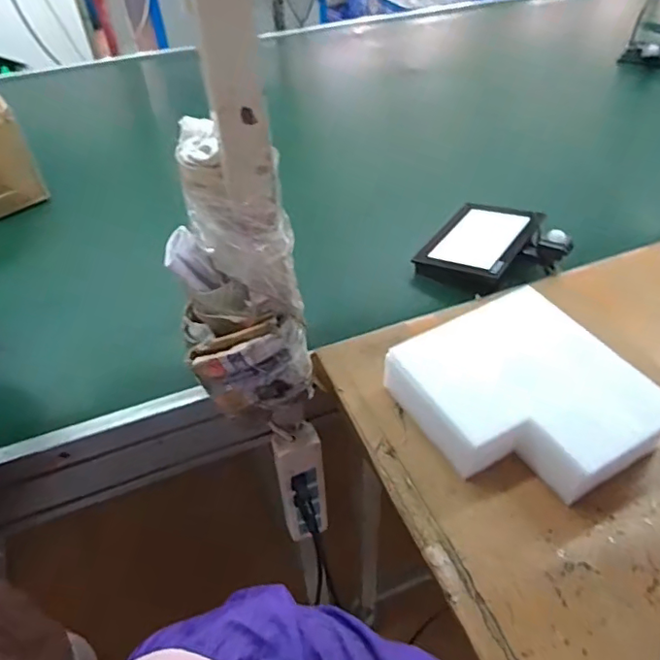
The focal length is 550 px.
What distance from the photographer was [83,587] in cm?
112.7

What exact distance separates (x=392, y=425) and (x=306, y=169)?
1.960 meters

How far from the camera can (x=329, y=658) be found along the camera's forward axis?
0.328 m

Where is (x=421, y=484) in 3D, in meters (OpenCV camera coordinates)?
(0.088, 0.149, 0.530)

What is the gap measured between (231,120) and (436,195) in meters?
1.972

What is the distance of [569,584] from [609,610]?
0.110 feet

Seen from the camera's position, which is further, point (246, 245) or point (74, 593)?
point (74, 593)

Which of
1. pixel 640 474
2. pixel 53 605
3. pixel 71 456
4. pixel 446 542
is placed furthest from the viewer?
pixel 53 605

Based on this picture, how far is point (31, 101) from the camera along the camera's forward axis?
6.289ft

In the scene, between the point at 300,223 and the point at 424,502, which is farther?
the point at 300,223

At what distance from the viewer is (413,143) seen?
88.95 inches

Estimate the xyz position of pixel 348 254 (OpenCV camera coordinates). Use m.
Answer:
(0.087, -0.345, 2.522)

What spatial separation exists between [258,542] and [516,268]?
2.506 feet

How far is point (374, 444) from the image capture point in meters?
0.569

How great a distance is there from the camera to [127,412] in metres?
0.638

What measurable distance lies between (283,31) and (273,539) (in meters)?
1.711

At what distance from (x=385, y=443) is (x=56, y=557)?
3.090 feet

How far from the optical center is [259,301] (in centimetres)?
55.1

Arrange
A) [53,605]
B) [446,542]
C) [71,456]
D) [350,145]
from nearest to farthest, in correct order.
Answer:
[446,542] → [71,456] → [53,605] → [350,145]

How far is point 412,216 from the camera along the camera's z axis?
234.3 cm

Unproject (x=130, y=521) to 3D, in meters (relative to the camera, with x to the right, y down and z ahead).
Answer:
(-0.420, 0.404, 1.158)

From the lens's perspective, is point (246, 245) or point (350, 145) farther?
point (350, 145)

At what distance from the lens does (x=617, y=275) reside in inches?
29.85
